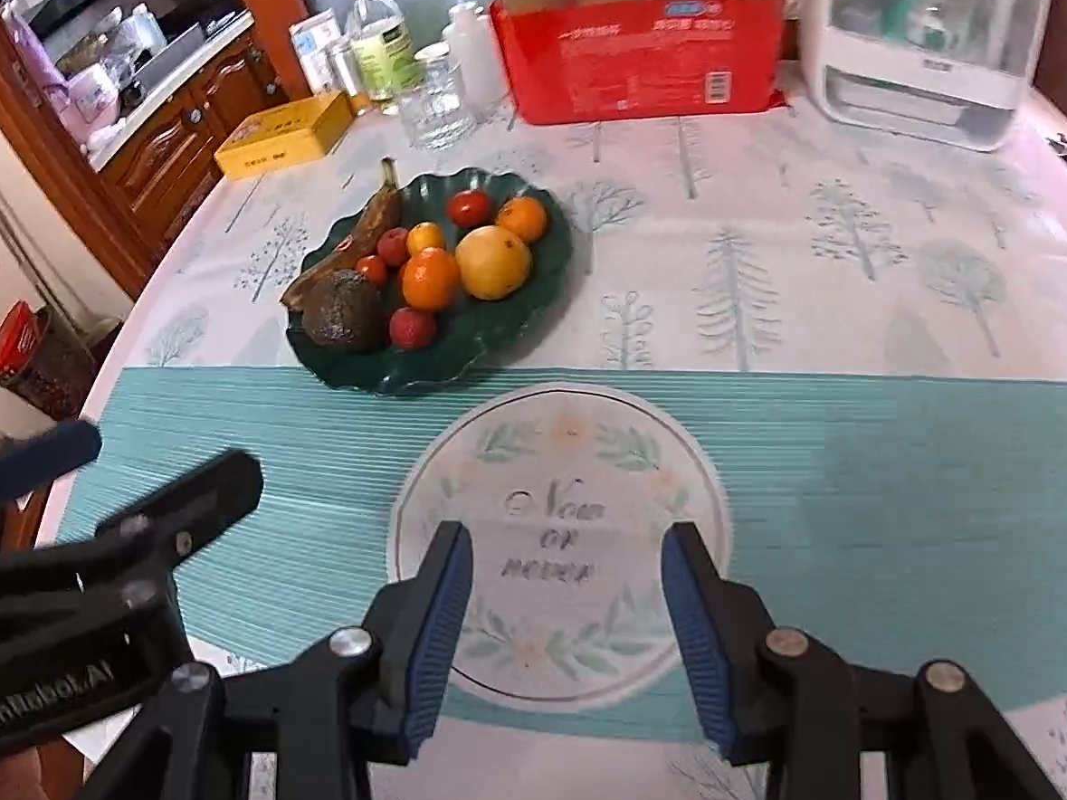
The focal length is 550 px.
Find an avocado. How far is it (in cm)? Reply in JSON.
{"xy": [345, 314], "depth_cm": 36.1}
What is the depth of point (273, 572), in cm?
31.9
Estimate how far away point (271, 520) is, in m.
0.340
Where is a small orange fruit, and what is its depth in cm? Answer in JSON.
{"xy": [430, 277], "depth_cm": 36.8}
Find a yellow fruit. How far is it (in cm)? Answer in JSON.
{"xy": [496, 261], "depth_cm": 37.7}
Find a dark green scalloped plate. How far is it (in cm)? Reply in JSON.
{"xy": [475, 327], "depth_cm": 39.7}
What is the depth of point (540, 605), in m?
0.290
